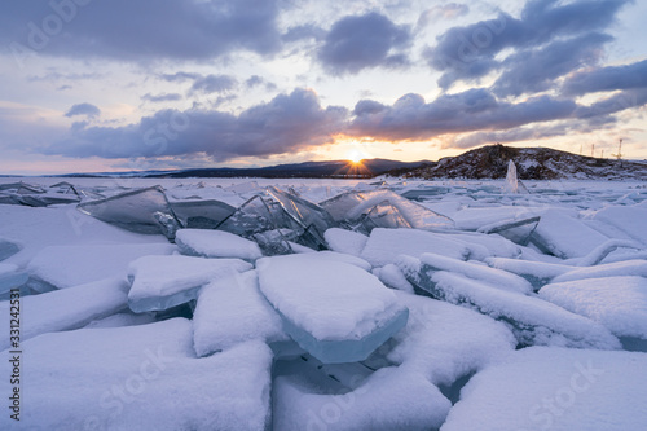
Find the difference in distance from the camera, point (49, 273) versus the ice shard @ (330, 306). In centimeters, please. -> 63 centimeters
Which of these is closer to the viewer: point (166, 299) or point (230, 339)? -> point (230, 339)
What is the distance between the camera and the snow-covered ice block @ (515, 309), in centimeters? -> 158 centimeters
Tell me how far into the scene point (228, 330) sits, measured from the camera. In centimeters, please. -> 141 centimeters
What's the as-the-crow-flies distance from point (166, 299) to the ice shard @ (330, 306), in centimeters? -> 76 centimeters
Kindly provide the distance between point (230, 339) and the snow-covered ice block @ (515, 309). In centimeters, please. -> 118 centimeters
